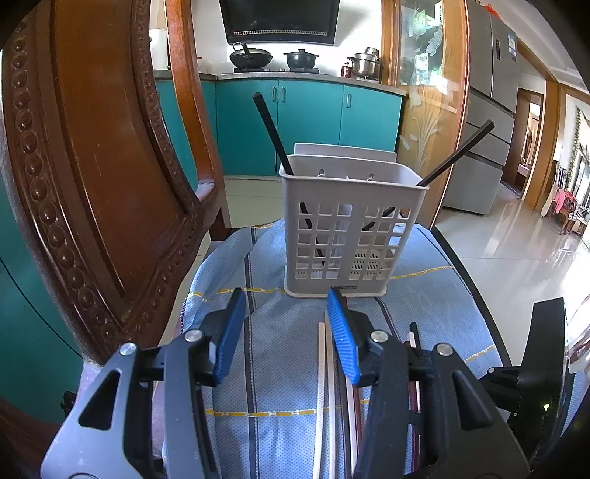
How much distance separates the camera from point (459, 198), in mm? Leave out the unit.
1411
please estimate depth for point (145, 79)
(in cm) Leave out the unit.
14.5
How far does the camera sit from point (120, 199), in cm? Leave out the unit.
13.8
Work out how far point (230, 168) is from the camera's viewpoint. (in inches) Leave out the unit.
63.7
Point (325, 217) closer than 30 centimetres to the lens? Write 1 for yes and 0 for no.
1
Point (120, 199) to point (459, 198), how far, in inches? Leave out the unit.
79.0
